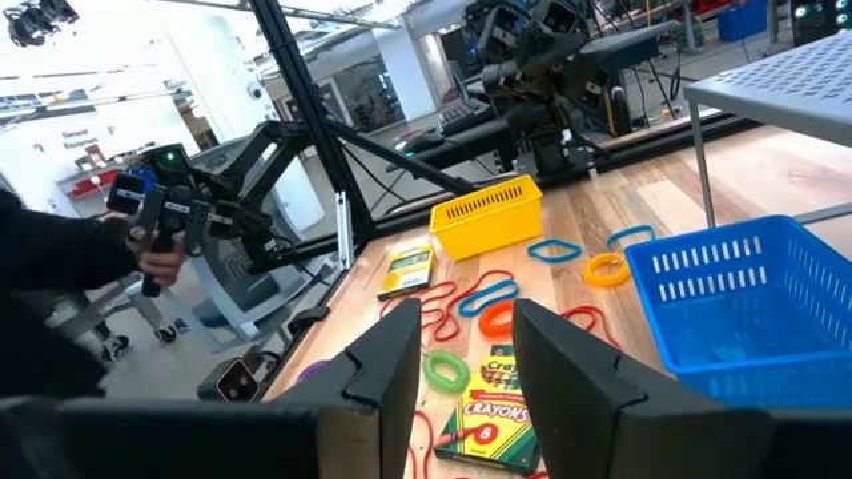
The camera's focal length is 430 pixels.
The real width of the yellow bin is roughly 14.1 centimeters.
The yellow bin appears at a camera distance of 55.7 centimeters.
